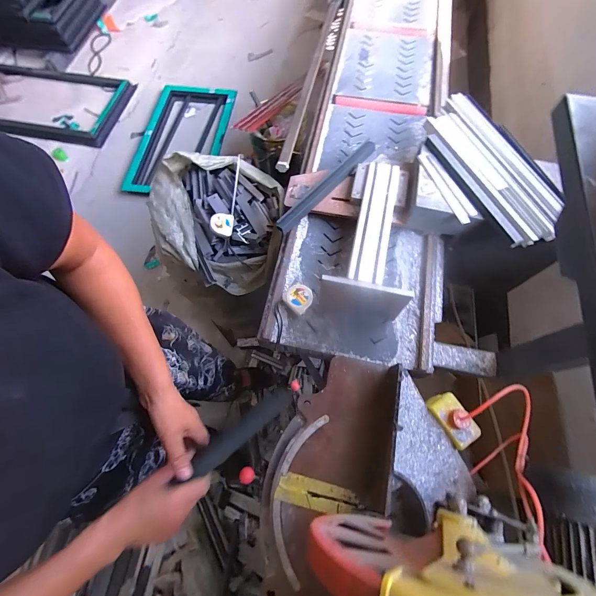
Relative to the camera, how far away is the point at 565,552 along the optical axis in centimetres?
42.4

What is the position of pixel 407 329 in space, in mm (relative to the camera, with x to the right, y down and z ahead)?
(264, 75, 755)

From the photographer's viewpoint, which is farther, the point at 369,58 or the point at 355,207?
the point at 369,58

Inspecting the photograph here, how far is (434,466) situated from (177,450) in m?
0.500

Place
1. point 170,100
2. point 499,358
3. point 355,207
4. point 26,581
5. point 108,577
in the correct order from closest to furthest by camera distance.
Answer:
point 26,581 < point 499,358 < point 355,207 < point 108,577 < point 170,100

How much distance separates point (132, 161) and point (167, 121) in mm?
376

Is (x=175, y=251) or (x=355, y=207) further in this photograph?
(x=175, y=251)

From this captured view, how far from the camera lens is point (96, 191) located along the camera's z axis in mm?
1894

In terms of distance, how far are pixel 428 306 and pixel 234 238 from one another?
1.907ft

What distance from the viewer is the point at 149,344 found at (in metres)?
0.407

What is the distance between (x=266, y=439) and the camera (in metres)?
1.294

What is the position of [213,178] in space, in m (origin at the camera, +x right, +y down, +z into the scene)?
(-0.279, -0.394, 1.028)

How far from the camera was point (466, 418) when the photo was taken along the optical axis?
634 millimetres

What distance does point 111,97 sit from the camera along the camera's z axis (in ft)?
6.982

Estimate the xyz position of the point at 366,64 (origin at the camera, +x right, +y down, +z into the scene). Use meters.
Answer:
(0.254, -0.861, 1.150)

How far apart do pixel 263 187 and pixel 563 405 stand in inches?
42.86

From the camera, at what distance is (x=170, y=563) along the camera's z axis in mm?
1098

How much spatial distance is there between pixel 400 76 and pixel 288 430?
122.9 centimetres

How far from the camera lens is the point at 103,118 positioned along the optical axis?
202.2 cm

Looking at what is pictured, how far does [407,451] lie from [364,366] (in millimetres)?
188

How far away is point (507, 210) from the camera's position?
0.724m

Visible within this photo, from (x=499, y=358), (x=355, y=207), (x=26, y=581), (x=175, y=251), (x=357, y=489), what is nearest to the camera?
(x=26, y=581)

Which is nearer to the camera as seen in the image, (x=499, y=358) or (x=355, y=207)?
(x=499, y=358)
